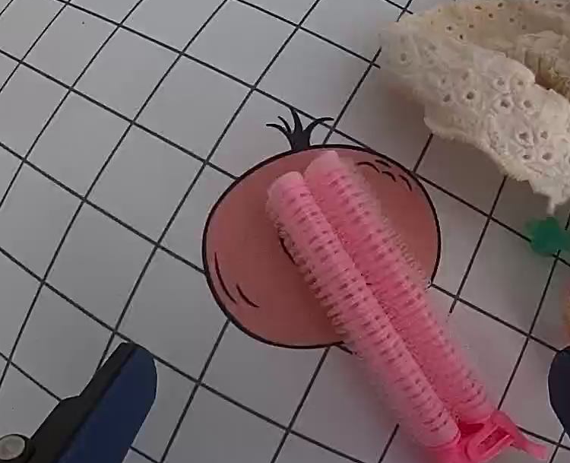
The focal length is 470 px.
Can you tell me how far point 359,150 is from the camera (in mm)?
145

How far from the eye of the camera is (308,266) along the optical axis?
12.0 cm

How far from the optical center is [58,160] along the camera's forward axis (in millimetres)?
142

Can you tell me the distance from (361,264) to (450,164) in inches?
2.14

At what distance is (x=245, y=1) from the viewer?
0.155m

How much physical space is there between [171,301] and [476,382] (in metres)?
0.088

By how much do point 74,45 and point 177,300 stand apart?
0.100 m

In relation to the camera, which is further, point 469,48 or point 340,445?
point 340,445

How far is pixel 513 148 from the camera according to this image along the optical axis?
0.315 feet

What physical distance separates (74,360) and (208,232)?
0.192ft

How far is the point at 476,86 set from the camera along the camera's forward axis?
97 millimetres

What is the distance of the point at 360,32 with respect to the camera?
15.4 cm

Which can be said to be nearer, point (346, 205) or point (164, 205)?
point (346, 205)

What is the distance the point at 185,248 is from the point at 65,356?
0.169ft

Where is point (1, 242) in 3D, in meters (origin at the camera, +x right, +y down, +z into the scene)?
(-0.096, 0.004, 0.136)

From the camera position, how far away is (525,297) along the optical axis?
0.137m

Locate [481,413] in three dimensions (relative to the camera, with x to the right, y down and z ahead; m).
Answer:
(0.049, 0.048, 0.107)

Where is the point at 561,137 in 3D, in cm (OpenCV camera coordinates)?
(6.6, -2.3, 9.7)

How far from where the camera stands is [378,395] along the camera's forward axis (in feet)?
0.428
